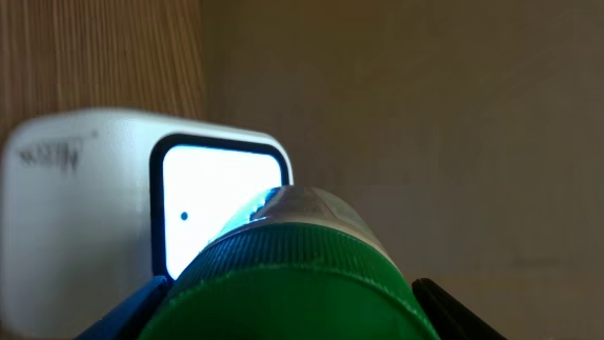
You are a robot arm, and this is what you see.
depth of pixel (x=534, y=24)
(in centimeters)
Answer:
~20.2 cm
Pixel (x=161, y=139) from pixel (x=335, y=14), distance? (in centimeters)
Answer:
~17.4 cm
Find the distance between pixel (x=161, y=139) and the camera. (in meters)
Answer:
~0.145 m
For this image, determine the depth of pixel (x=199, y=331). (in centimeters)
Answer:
~6.1 cm
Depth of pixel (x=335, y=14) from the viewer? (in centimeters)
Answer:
~25.6 cm
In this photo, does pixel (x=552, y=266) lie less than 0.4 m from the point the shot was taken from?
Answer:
Yes
